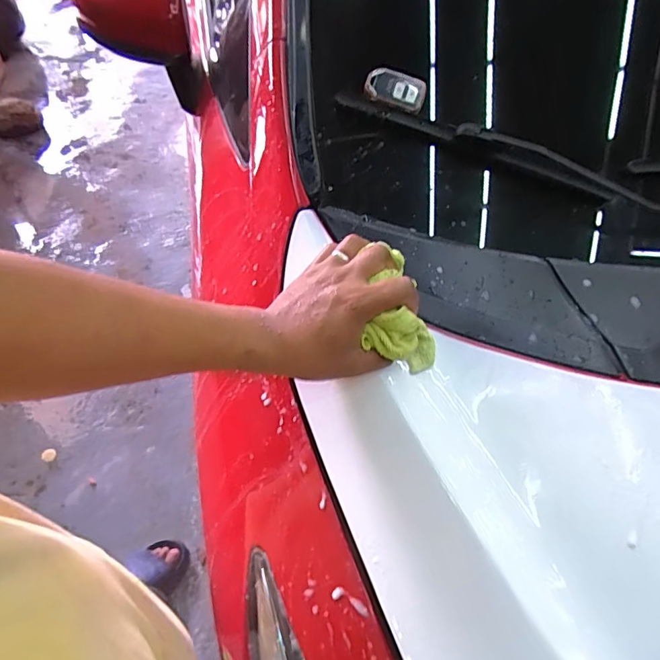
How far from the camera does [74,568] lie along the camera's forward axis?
0.299 m

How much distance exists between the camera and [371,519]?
43.1 centimetres

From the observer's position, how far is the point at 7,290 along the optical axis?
0.940 feet

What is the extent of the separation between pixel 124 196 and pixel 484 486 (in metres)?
2.069

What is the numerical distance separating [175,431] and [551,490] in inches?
47.56

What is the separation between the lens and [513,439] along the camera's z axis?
1.441ft

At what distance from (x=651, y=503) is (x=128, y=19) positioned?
96.5 centimetres

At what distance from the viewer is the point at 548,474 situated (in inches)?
16.84

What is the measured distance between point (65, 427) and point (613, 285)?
59.64 inches

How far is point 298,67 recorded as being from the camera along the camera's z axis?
556 millimetres

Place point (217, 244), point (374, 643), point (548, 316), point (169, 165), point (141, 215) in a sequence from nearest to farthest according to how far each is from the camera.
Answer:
point (374, 643) → point (548, 316) → point (217, 244) → point (141, 215) → point (169, 165)

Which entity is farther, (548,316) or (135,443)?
(135,443)

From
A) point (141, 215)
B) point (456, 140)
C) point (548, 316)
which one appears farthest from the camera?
point (141, 215)

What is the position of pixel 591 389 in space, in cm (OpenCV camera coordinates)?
(24.1, 5.5, 44.7)

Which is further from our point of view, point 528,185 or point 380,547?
point 528,185

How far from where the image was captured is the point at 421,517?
1.374 feet

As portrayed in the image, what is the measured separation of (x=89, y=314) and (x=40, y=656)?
0.189 metres

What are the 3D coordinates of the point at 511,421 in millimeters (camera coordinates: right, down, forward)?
(166, 84, 444)

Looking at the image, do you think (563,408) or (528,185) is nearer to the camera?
(563,408)

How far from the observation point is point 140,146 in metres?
2.327

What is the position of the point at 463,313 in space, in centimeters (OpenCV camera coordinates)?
(13.1, -1.6, 47.4)

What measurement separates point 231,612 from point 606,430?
16.88 inches

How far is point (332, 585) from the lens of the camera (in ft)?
1.452
